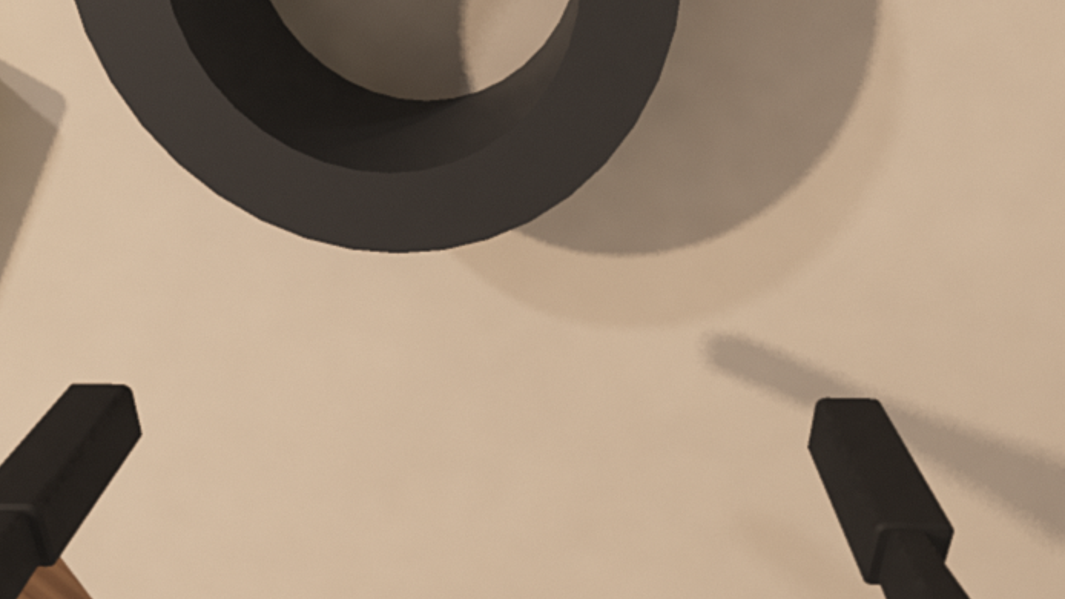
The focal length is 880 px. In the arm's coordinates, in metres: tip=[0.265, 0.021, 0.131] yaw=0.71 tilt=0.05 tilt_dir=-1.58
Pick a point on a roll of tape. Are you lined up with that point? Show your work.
Roll of tape: pixel (338, 134)
Where the gripper would land: (517, 161)
Gap right in the picture ~ -0.036 m
Gap up in the picture ~ 0.018 m
Picture right, in the arm's axes = (cos(yaw), sin(yaw)) = (cos(0.71), sin(0.71)) = (0.758, 0.652)
Picture up, in the arm's axes = (-sin(yaw), cos(yaw)) = (-0.652, 0.758)
Move = gap right * picture right + gap up * picture up = -0.036 * (0.758, 0.652) + 0.018 * (-0.652, 0.758) = (-0.039, -0.010) m
Target = tip + move = (0.265, 0.021) + (-0.039, -0.010) = (0.226, 0.011) m
Distance to move = sqrt((-0.039)**2 + (-0.010)**2) = 0.040 m
Lined up (within 0.02 m)? 0.040 >= 0.02, so no
